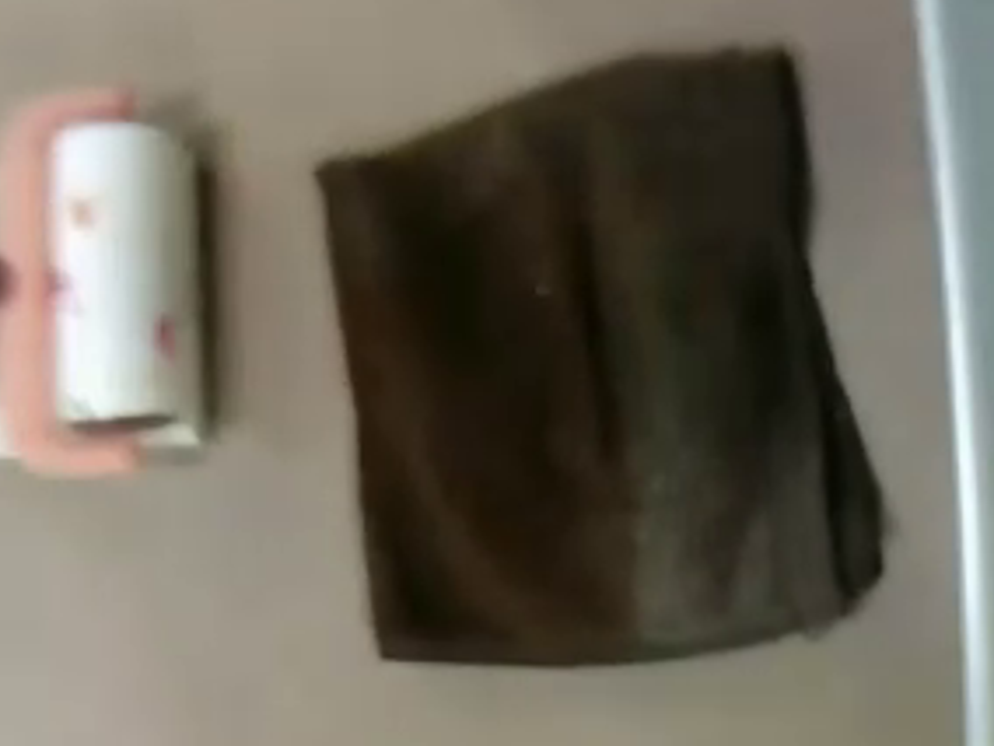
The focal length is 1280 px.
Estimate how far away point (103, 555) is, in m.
0.484
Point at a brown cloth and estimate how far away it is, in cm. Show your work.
Location: (614, 460)
Edges: (570, 84), (638, 657)
Apparent span = sqrt((638 - 570)^2 + (657 - 84)^2) = 577 px
True span: about 16.3 cm
Depth = focal length * true span / apparent span = 1280 * 16.3 / 577 = 36.2 cm
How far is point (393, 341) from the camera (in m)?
0.390
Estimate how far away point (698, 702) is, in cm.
35.1
